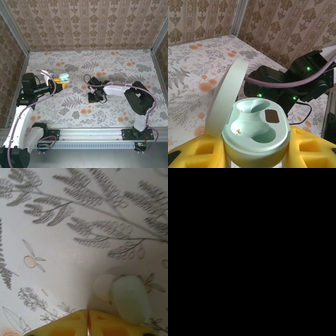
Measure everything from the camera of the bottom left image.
**For the log: distance between the earbud located at (130, 298) and pixel (60, 176) in cm? Format: JSON**
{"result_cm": 6.4}

**What is the depth value of the earbud located at (130, 298) in cm? Format: JSON**
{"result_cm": 7.2}

**What depth does the camera see pixel (17, 328) at in cm? Format: JSON**
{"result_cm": 12.6}

